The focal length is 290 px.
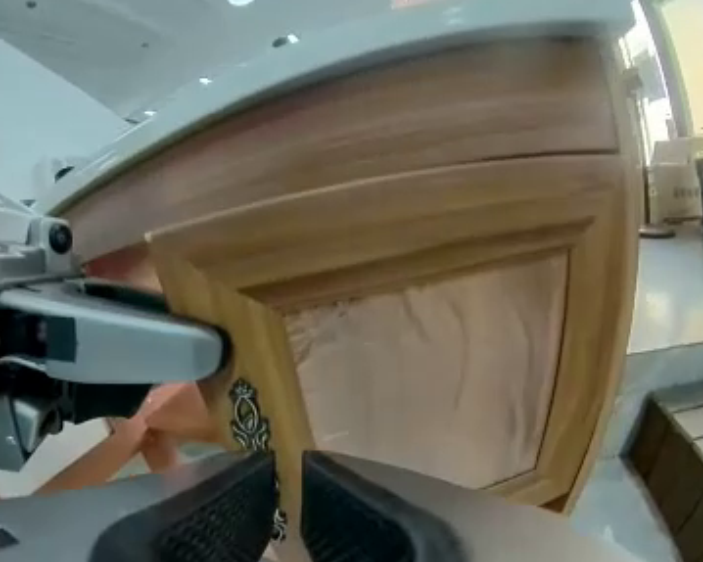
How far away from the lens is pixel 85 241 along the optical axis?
0.260 meters

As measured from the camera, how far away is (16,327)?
0.241 feet

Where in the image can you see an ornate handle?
[247, 416]

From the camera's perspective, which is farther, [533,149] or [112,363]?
[533,149]

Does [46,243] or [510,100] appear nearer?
[46,243]

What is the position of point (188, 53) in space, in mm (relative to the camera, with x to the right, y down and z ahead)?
(-3454, -5395, 5293)

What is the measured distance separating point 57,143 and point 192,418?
4.373m

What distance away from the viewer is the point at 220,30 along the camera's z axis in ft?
16.542

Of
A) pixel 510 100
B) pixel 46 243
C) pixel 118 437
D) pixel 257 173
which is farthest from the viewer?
pixel 118 437

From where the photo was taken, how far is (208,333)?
108 millimetres

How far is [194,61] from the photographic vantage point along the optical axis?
5.449 metres

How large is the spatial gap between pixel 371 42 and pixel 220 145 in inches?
5.26

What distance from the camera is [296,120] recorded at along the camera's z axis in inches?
7.78

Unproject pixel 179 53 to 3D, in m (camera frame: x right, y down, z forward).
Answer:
(-3.683, -5.423, 5.226)

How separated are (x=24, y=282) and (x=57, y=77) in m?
5.215

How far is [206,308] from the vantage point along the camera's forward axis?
11.9 centimetres

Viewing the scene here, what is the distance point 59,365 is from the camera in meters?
0.078

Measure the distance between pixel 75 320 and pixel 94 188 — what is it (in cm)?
25.7
